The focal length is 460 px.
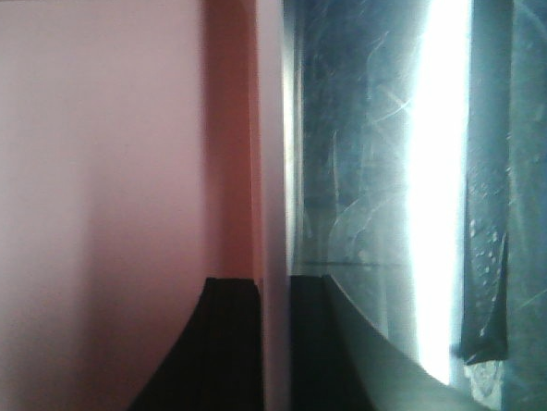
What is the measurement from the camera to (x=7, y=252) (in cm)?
17.6

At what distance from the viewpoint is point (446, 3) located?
0.610 ft

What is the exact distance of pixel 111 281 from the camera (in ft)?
0.585

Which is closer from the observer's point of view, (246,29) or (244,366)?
(244,366)

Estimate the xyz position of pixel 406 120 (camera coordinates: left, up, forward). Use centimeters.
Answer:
(-5.4, 3.5, 18.7)

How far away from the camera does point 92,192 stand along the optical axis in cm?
18.0

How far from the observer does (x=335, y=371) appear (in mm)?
76

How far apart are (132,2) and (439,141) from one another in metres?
0.135

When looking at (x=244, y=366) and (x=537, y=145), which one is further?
(x=537, y=145)

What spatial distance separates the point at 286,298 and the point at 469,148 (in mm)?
126

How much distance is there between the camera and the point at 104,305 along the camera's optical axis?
7.04 inches

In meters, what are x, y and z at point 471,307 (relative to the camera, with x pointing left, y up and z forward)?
(-0.079, -0.041, 0.186)

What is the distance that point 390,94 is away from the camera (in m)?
0.187

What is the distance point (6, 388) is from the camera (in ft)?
0.575

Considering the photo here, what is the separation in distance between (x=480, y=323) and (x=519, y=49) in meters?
0.111

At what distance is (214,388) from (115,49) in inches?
5.85

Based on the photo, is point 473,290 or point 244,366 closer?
point 244,366

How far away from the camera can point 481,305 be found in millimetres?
186

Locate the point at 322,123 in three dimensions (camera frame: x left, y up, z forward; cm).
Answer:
(-2.0, 3.4, 18.9)

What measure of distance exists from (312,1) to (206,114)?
0.213 ft

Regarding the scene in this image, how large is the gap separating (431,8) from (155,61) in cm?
11.4
